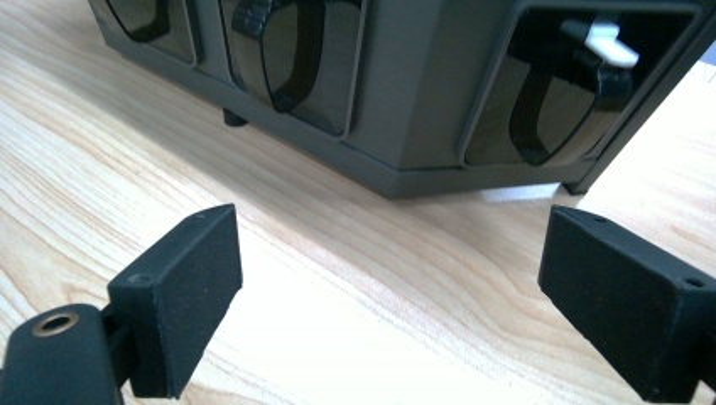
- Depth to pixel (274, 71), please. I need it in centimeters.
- about 16.7 centimeters
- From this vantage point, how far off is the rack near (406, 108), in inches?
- about 5.9 inches
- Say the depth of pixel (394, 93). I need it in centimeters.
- about 14.8 centimeters
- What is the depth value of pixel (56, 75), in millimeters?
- about 241 millimeters
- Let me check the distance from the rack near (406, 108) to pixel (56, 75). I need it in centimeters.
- about 24.2 centimeters
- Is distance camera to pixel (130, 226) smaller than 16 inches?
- yep
